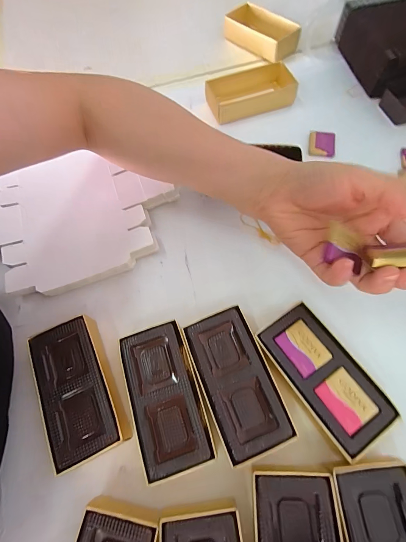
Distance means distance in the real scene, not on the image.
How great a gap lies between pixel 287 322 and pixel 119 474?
192 mm

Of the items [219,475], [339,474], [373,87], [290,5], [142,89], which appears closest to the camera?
[339,474]

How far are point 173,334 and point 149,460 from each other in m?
0.096

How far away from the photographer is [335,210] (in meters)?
0.222

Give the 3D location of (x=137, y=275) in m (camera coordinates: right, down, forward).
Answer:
(-0.072, 0.005, 0.311)

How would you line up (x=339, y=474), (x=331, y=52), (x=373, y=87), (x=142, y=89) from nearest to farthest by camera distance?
(x=339, y=474), (x=142, y=89), (x=373, y=87), (x=331, y=52)

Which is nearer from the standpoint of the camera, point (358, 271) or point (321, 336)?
point (358, 271)

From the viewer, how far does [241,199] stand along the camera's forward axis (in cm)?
25.0

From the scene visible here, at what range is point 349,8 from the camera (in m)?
0.415

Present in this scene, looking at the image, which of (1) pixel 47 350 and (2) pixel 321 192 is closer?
(2) pixel 321 192

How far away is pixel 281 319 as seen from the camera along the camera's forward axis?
0.836ft

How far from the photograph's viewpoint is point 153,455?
0.219 m

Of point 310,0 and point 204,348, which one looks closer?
point 204,348

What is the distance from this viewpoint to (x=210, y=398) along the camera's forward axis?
23.8 cm

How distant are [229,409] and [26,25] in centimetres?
102.7

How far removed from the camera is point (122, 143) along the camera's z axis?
26.4cm

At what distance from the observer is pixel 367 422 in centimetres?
22.0

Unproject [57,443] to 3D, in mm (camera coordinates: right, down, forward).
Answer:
(-114, 135, 225)

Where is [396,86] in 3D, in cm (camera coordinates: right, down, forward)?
(26.1, -24.8, 38.6)

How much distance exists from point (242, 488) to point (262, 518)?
0.079 ft

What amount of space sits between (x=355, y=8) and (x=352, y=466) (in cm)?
58.0

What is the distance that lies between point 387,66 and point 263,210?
305mm

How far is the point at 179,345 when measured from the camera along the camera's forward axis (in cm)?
25.3
